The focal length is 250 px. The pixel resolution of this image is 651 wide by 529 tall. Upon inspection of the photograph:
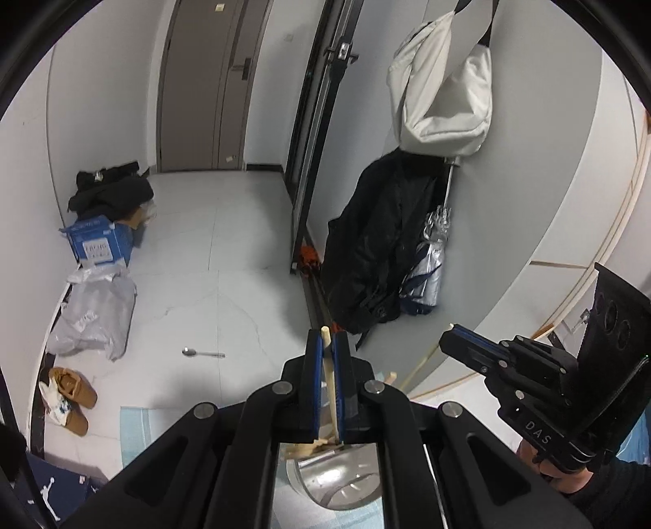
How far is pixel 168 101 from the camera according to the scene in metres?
1.435

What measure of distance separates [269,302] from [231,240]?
0.491m

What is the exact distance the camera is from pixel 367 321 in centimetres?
55.1

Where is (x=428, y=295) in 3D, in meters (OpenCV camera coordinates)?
(0.203, 0.035, 0.459)

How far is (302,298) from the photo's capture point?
1.089m

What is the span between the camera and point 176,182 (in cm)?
172.4

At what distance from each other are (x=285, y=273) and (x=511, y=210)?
3.282ft

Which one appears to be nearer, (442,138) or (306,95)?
(442,138)

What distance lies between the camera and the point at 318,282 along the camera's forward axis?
1.123 meters

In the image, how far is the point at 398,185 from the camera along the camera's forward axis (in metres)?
0.416

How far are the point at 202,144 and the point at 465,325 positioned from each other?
2347mm

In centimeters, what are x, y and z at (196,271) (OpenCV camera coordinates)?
(-59.6, -2.8, 106.5)

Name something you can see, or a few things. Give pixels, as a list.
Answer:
- steel container (338, 480)

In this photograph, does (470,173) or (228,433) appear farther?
(470,173)

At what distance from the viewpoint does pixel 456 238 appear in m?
0.442

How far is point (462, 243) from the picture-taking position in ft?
1.411

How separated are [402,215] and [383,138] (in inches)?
15.04

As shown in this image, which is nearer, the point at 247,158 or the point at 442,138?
the point at 442,138
